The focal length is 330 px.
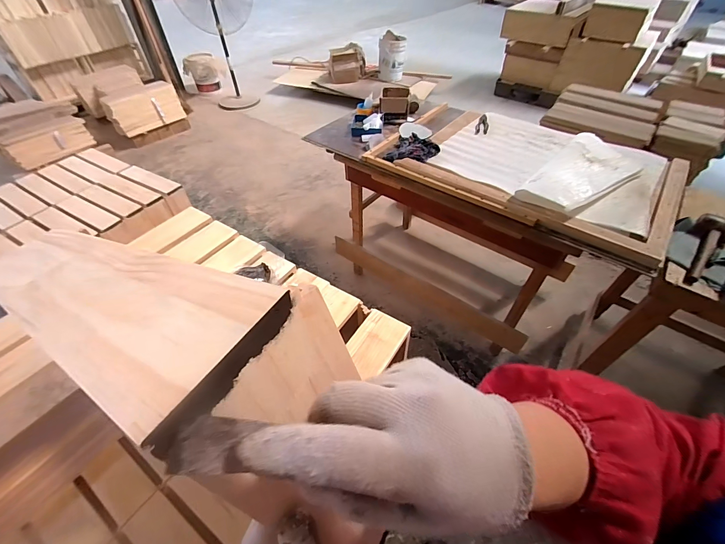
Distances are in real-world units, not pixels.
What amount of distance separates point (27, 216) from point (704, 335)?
310.1cm

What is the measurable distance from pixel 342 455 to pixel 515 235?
111.2 centimetres

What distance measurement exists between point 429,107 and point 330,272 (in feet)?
3.352

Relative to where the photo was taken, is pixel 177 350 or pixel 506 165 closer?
pixel 177 350

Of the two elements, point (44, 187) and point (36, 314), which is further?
point (44, 187)

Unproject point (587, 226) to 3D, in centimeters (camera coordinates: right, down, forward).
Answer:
(66.1, -13.4, 95.9)

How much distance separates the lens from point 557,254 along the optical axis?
3.274 ft

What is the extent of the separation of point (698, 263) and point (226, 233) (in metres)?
1.366

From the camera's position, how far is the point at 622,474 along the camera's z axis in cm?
19.2

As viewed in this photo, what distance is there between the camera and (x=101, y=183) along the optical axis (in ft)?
5.767

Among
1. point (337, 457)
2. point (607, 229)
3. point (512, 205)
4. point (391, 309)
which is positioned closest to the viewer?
point (337, 457)

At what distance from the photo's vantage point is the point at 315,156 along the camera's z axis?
2.781m

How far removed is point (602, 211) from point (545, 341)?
795mm

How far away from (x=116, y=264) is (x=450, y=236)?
1.959 metres

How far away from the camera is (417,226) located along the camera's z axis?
85.25 inches

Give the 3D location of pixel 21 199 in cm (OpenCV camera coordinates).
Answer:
(-170.0, -36.0, 162.9)

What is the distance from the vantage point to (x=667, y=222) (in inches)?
40.02

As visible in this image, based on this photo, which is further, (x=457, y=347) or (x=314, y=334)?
(x=457, y=347)

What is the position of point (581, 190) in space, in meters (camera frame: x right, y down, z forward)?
(0.682, -0.253, 1.017)

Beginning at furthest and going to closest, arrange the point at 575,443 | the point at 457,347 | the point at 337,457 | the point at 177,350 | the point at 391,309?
1. the point at 391,309
2. the point at 457,347
3. the point at 575,443
4. the point at 177,350
5. the point at 337,457

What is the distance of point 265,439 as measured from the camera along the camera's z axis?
0.144 m

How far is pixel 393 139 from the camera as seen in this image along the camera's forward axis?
138.4cm

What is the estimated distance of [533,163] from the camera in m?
1.222
